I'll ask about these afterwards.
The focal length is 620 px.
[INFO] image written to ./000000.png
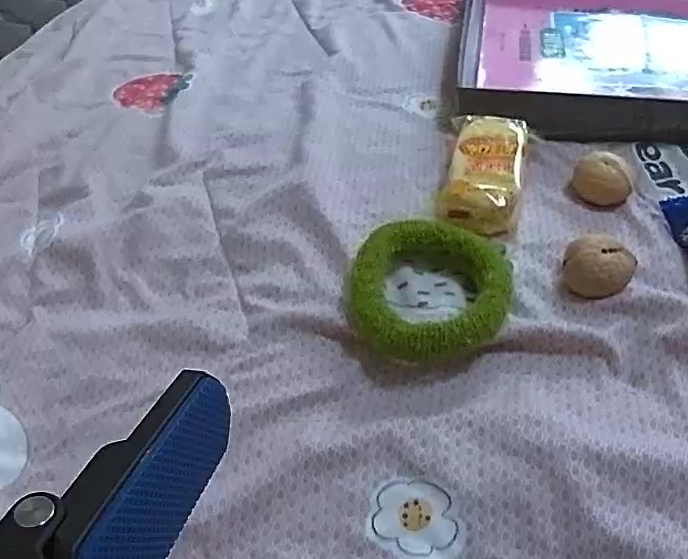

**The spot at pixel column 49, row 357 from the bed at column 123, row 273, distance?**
6.3 centimetres

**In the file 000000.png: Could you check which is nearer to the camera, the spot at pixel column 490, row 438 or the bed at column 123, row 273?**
the spot at pixel column 490, row 438

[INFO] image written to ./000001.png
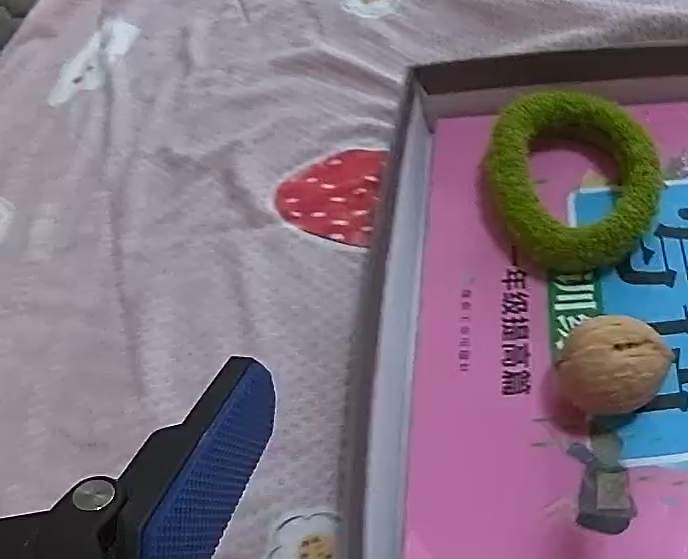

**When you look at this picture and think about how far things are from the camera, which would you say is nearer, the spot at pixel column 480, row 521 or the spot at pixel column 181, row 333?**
the spot at pixel column 480, row 521

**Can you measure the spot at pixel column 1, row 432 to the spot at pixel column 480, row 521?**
21.2 centimetres

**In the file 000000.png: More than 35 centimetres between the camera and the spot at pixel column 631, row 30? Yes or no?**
yes

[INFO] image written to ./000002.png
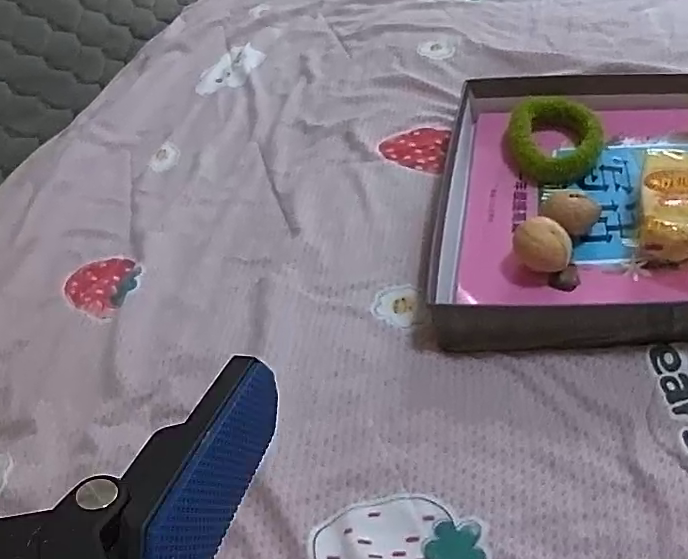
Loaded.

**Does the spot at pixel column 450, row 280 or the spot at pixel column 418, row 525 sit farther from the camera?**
the spot at pixel column 450, row 280

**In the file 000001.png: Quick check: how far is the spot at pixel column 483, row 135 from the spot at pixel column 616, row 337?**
12.6 centimetres

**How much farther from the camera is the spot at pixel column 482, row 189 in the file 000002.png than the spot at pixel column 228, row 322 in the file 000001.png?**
15.7 centimetres

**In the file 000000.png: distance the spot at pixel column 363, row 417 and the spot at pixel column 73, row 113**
33.5 centimetres

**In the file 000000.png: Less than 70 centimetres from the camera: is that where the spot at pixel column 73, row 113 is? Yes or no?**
yes

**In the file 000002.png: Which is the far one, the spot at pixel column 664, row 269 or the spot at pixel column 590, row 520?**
the spot at pixel column 664, row 269

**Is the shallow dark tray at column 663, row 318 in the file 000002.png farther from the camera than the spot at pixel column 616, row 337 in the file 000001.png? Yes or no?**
yes

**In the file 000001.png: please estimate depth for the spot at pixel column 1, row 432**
24.9 centimetres

